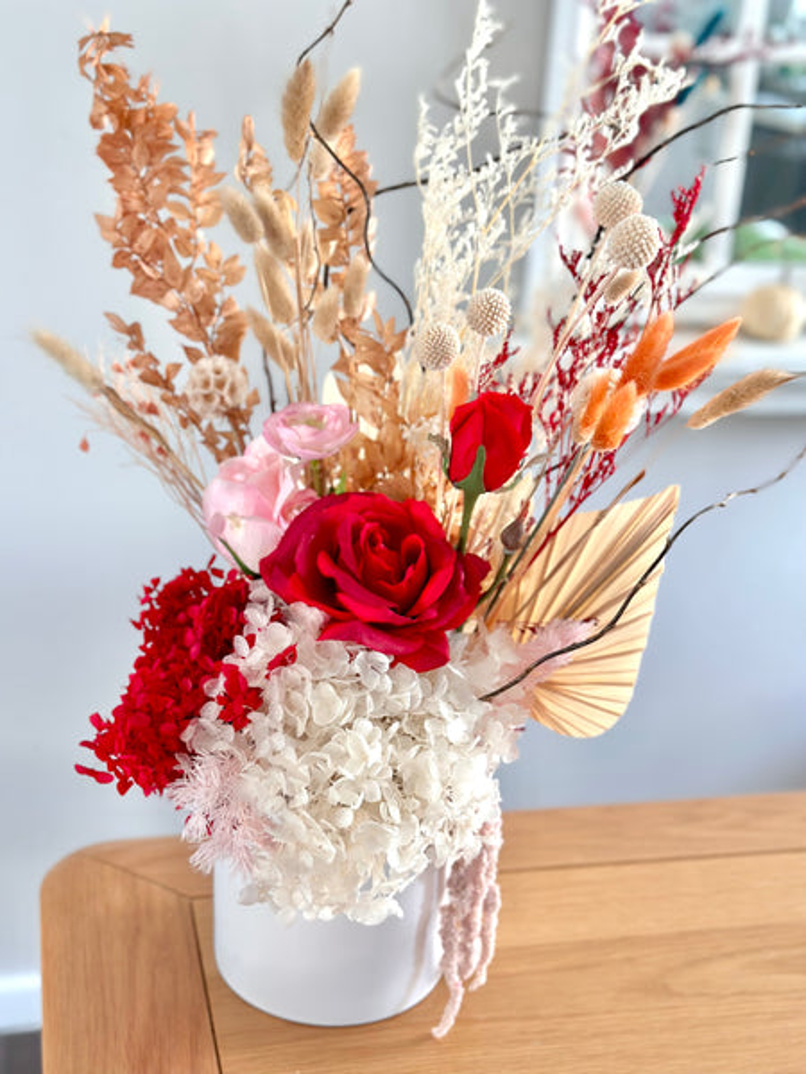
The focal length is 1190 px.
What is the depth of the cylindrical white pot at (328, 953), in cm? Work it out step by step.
Endpoints: (212, 944), (440, 944)
True size ≈ 15.8 cm
Size in the image = 440 - 212 = 228 px
Depth = focal length · true size / size in the image = 1190 · 15.8 / 228 = 82.5 cm
